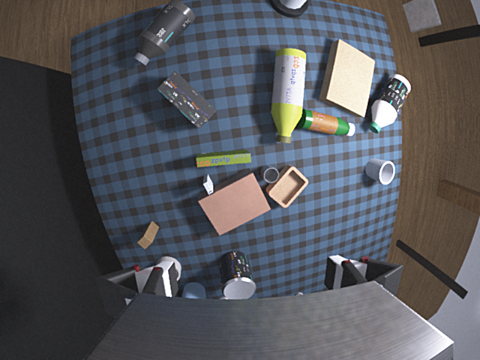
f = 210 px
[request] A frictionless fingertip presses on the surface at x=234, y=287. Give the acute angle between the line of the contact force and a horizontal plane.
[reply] 90°
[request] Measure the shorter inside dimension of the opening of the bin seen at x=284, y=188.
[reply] 5 cm
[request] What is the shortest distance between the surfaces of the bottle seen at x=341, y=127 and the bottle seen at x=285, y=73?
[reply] 1 cm
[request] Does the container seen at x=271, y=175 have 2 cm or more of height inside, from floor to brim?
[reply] Yes
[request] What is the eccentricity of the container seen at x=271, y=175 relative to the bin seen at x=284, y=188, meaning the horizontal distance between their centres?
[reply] 6 cm
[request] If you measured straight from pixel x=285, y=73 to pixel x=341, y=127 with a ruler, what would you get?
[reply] 17 cm
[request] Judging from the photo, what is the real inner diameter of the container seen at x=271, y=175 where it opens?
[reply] 3 cm
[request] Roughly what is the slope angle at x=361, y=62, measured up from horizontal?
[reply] 0°
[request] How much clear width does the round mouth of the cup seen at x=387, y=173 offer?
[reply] 5 cm
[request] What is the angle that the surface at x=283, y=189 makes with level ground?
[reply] 0°
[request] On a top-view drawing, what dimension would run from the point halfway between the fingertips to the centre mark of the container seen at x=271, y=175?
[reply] 9 cm
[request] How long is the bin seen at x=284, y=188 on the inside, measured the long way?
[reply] 7 cm
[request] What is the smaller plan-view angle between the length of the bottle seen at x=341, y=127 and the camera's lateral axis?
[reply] 7°
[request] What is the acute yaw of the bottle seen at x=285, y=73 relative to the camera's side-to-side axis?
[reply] 85°
